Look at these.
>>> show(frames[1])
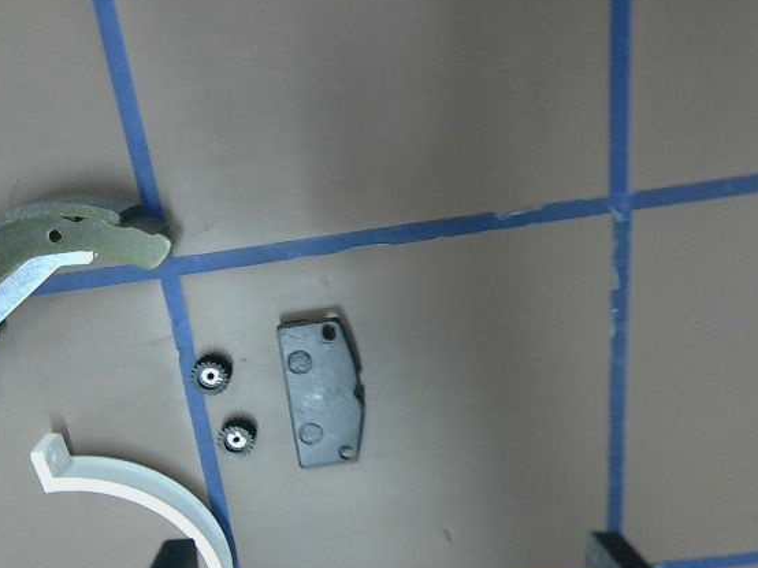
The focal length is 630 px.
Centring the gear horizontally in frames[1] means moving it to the right.
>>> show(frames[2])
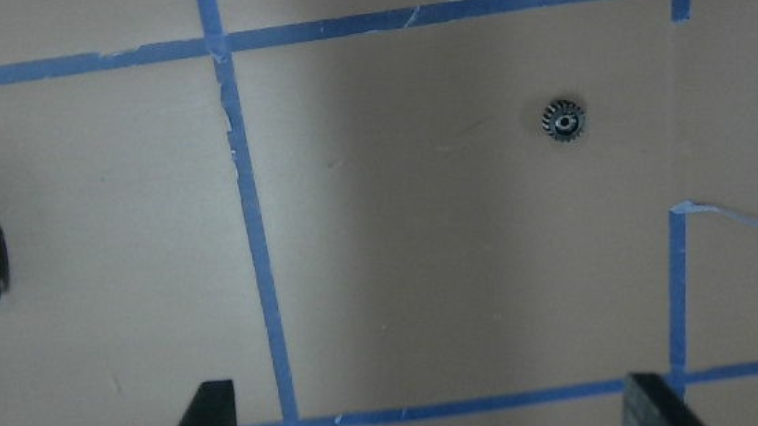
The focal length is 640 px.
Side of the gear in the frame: right.
